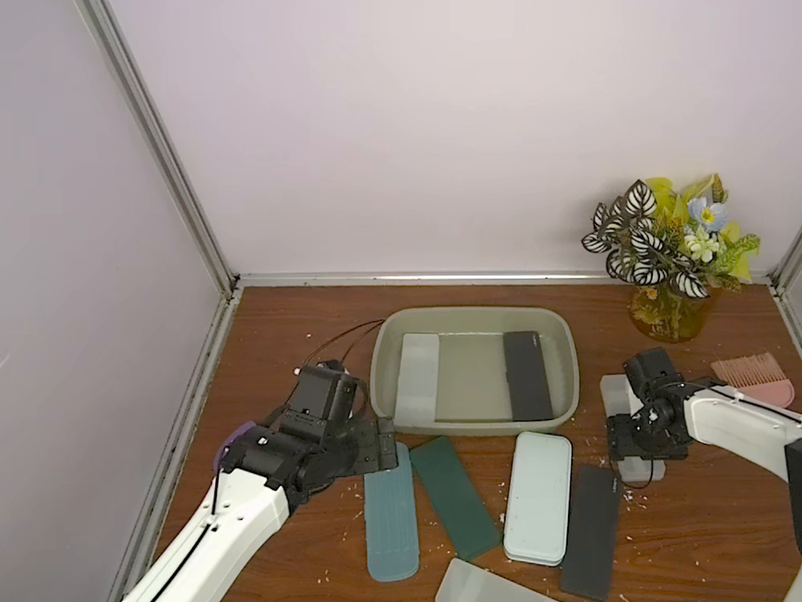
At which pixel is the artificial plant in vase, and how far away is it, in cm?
(676, 250), 93.1 cm
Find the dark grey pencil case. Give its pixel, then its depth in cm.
(589, 550), 85.6 cm
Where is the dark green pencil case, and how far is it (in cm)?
(469, 528), 89.5 cm
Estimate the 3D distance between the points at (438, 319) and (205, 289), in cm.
51.5
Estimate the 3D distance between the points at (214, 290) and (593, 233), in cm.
80.0
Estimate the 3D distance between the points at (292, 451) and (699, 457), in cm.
69.8
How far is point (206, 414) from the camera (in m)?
1.046
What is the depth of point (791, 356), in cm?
111.8
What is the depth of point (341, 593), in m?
0.840
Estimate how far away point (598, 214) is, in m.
1.001
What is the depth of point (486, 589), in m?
0.827
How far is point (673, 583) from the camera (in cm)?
85.2
